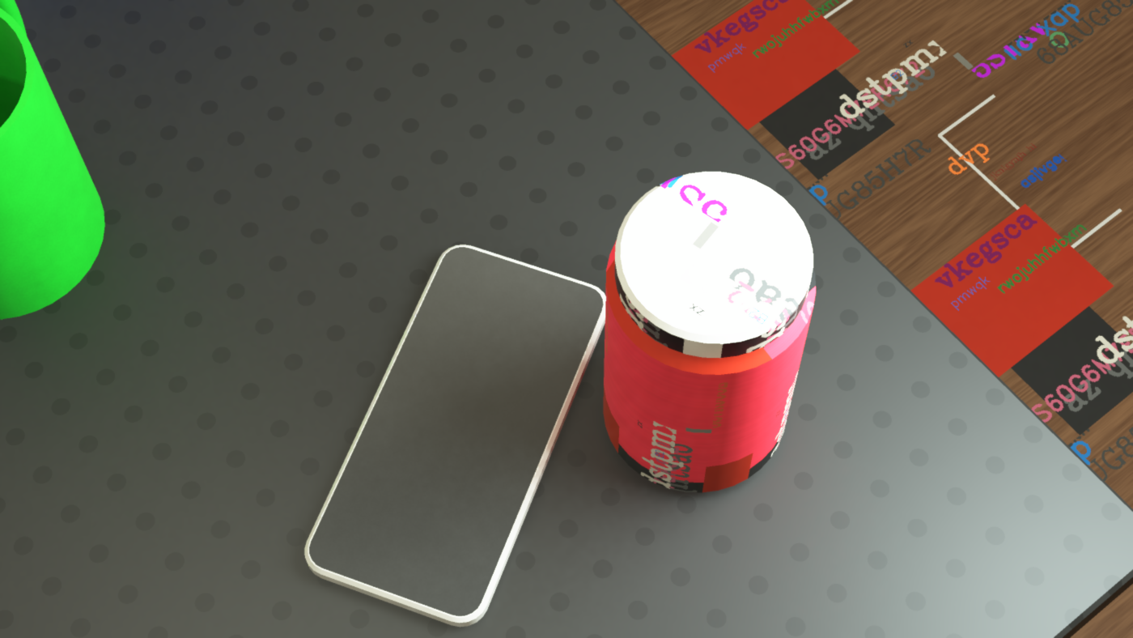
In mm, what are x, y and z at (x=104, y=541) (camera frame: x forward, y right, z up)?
(720, -185, -89)

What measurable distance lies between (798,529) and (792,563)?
0.58 inches

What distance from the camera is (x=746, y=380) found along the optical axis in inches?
24.98

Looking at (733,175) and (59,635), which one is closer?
(733,175)

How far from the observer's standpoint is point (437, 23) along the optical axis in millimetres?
839

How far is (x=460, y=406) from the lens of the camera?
73.7 cm

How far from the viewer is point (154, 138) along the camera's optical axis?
2.658 feet

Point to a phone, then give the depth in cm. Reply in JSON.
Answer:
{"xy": [458, 435], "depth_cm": 73.1}

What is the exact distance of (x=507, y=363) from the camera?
0.75 m

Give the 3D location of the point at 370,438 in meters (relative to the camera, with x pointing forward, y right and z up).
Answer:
(0.731, -0.080, -0.049)

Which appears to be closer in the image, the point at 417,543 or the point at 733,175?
the point at 733,175

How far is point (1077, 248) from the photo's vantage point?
60.67 inches

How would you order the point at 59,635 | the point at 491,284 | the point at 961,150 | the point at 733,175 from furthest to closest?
the point at 961,150
the point at 491,284
the point at 59,635
the point at 733,175

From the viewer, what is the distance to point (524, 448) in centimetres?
72.8

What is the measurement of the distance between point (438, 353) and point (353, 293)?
51 mm

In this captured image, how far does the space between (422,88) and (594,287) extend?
0.440 ft

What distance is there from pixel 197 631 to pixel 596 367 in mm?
194

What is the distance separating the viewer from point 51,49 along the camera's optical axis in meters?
0.83
